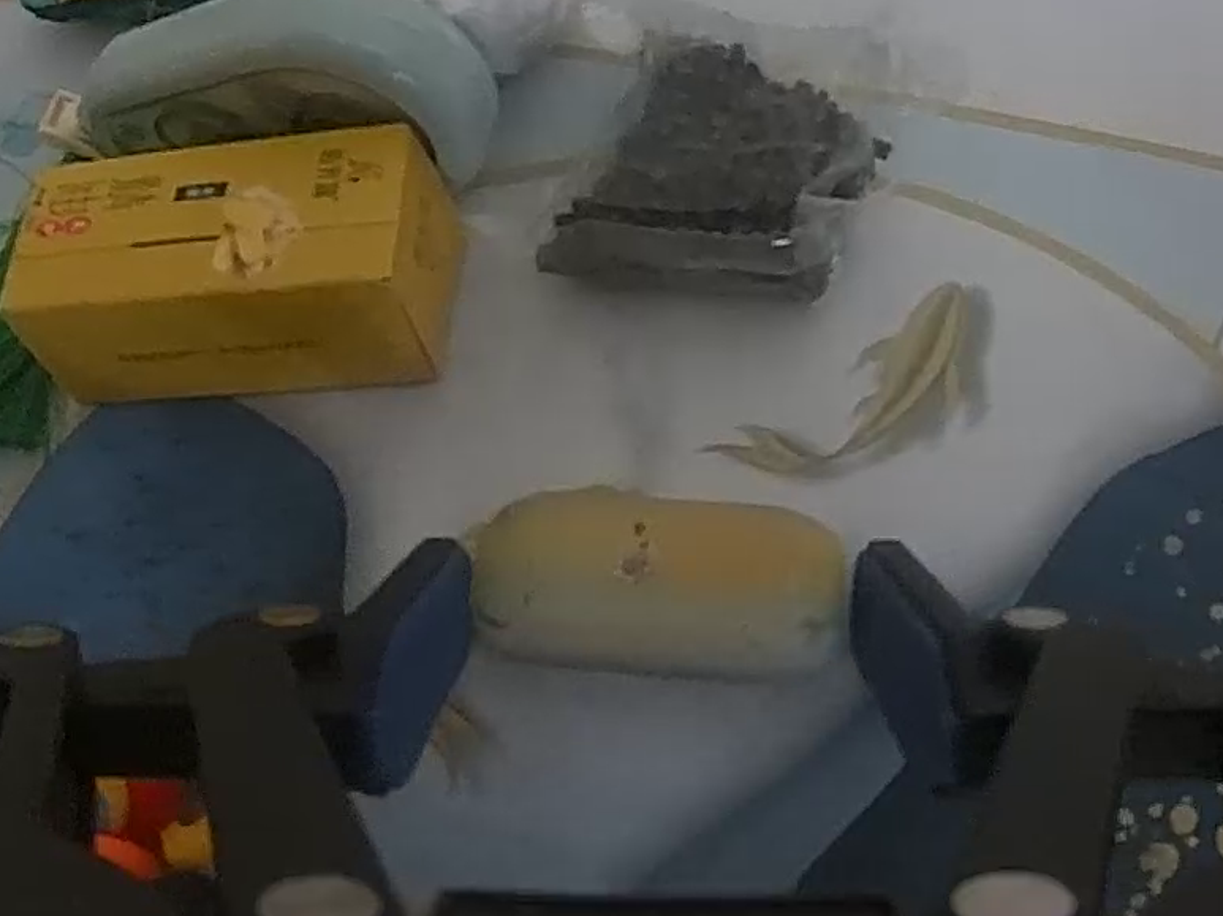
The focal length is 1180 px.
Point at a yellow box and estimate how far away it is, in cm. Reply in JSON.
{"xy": [296, 260], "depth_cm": 17.1}
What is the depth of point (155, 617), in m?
0.172
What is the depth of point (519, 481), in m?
0.183
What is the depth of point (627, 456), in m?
0.185
